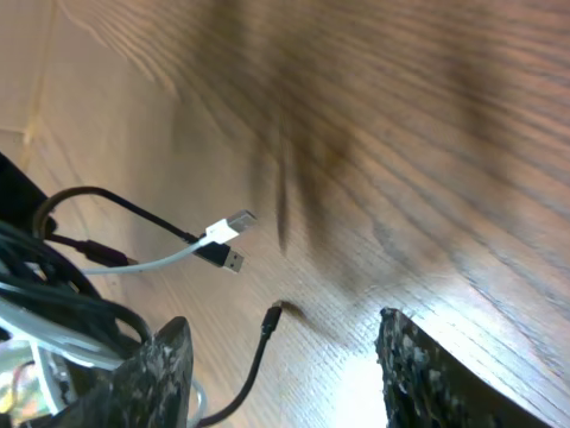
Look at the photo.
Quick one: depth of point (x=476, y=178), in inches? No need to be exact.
It's about 7 in away.
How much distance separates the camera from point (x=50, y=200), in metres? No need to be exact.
Somewhere near 0.24 m.
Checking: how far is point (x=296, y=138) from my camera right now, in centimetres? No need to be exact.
It's roughly 26 cm from the lens.
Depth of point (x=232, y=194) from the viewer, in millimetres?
Roughly 311 mm.
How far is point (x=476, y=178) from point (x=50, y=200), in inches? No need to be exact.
About 10 in, straight-line.
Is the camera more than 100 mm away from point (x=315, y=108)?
Yep
